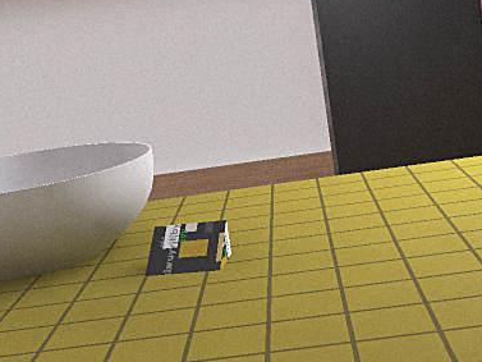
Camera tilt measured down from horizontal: 11°
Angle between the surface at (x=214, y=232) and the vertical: 54°
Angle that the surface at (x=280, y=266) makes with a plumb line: 90°
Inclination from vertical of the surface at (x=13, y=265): 52°
